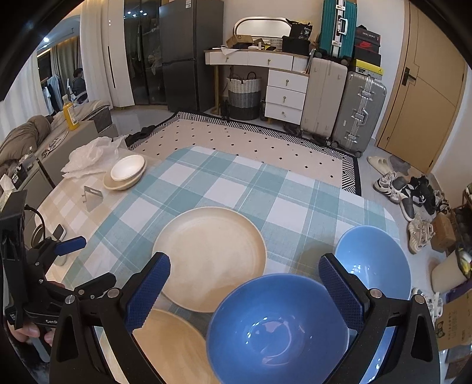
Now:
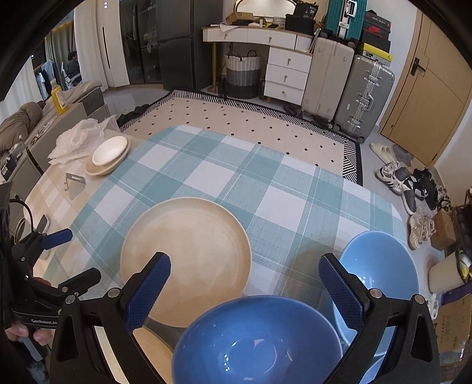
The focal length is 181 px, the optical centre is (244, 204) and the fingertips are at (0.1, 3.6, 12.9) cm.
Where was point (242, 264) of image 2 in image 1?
[258, 260]
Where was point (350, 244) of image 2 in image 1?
[345, 235]
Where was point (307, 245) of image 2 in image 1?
[311, 243]
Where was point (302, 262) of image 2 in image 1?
[307, 258]
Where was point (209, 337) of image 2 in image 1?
[234, 317]
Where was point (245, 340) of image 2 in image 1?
[264, 321]
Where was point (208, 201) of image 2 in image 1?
[227, 210]
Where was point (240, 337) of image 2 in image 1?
[260, 318]
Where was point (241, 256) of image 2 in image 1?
[257, 254]
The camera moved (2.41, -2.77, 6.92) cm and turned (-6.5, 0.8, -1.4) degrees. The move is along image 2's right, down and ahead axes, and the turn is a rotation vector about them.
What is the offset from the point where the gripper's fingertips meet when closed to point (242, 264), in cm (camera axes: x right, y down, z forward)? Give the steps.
In image 1: (258, 260)
Lens distortion: small
Without the rotation = (258, 260) rotated by (6.5, -0.8, 1.4) degrees = (254, 238)
Parallax in y = 238 - 264 = -26 px
Pixels from centre = 238 - 204 = 34 px
Depth = (focal length × move down - pixels from centre × move ahead) / parallax = (181 × (-2.77) - 34 × 6.92) / (-26) = (-501.37 - 235.28) / (-26) = -736.65 / (-26) = 28.3 cm
Right of the camera ≈ -0.2 cm
Down from the camera ≈ 9.7 cm
Offset = (right, down, depth) - fingertips = (-0.2, 9.7, 28.3) - (0.1, 3.6, 12.9) = (-0.3, 6.1, 15.4) cm
Between the fingers? no
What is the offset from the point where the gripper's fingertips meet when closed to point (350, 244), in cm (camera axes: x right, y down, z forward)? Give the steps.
In image 1: (345, 235)
Lens distortion: noticeable, but triangulation still works here
Without the rotation = (345, 235) rotated by (6.5, -0.8, 1.4) degrees = (340, 216)
Parallax in y = 216 - 244 = -28 px
Pixels from centre = 216 - 204 = 12 px
Depth = (focal length × move down - pixels from centre × move ahead) / parallax = (181 × (-2.77) - 12 × 6.92) / (-28) = (-501.37 - 83.04) / (-28) = -584.41 / (-28) = 20.9 cm
Right of the camera ≈ 14.3 cm
Down from the camera ≈ 5.3 cm
Offset = (right, down, depth) - fingertips = (14.3, 5.3, 20.9) - (0.1, 3.6, 12.9) = (14.2, 1.7, 8.0) cm
Between the fingers? no
